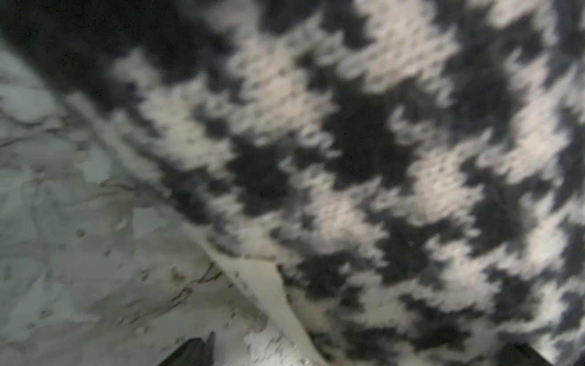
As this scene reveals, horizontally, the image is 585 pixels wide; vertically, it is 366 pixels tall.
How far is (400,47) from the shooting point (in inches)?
1.71

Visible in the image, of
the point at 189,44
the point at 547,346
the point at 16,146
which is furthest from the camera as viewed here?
the point at 16,146

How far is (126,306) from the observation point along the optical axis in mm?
108

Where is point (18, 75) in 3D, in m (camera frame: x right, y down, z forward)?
(-0.080, -0.030, 0.106)

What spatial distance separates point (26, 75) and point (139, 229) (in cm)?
5.4

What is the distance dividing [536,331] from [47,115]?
15.3cm

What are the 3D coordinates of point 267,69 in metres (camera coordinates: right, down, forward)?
(-0.003, -0.017, 0.048)

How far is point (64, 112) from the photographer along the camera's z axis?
109 millimetres

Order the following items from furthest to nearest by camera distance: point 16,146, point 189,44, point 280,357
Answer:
point 280,357
point 16,146
point 189,44

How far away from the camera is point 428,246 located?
0.189ft

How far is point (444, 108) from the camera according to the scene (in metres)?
0.045

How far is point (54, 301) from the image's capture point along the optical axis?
102 mm

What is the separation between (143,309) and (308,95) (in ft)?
0.311

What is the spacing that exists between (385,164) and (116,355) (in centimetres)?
10.3

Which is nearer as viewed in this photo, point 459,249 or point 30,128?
point 459,249

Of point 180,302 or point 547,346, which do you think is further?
point 180,302

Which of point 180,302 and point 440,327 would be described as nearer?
point 440,327

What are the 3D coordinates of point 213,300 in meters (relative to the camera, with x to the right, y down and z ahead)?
(-0.027, 0.040, 0.118)

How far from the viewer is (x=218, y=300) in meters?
0.119

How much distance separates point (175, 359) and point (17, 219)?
0.195ft

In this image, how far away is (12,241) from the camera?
10.0 centimetres

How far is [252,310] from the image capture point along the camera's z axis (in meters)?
0.123

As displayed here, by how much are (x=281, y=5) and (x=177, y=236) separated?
0.091 m
